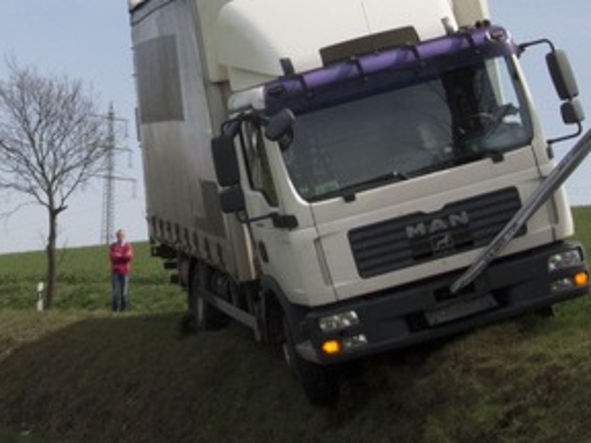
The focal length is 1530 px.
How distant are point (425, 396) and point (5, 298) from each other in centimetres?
3824

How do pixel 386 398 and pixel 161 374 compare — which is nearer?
pixel 386 398

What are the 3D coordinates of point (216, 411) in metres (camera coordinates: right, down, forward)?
(-0.76, 1.85, 15.06)

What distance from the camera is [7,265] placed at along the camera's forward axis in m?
70.9

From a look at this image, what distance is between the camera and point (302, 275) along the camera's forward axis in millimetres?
11939

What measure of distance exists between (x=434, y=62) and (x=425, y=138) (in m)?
0.61

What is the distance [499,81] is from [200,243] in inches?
186

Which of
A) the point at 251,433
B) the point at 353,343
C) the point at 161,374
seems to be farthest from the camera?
the point at 161,374

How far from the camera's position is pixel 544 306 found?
1233 centimetres

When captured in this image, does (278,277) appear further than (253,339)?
No

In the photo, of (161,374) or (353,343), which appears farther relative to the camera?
(161,374)

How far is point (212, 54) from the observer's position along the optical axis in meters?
13.4

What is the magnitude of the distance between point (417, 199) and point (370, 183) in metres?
0.39

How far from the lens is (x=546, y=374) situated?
38.1 feet

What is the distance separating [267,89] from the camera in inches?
481

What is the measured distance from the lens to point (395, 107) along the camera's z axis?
12143 mm

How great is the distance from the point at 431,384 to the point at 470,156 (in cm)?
190

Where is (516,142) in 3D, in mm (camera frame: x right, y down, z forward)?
(1754, -628, 12098)

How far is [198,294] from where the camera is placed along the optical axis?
17.6 meters

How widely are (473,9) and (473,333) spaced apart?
2.87 m

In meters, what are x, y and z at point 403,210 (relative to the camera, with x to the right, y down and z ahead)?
(0.84, -0.09, 11.91)

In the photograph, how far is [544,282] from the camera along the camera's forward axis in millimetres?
12174

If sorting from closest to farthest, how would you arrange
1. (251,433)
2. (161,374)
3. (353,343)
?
(353,343) < (251,433) < (161,374)
